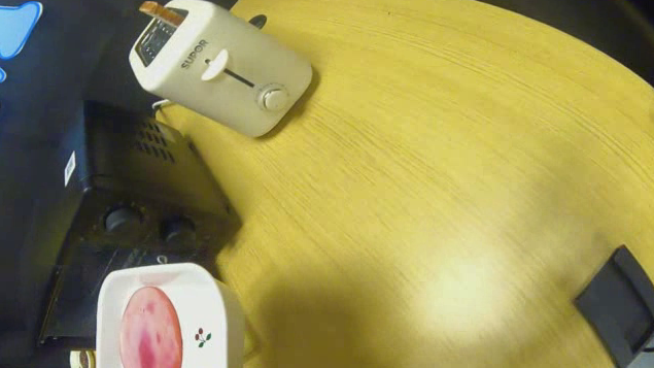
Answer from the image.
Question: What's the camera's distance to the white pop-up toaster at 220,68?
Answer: About 11.4 inches.

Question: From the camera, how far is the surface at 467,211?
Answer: Depth: 9.8 inches.

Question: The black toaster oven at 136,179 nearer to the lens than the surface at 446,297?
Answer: no

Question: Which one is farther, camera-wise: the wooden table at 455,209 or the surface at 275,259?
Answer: The surface at 275,259.

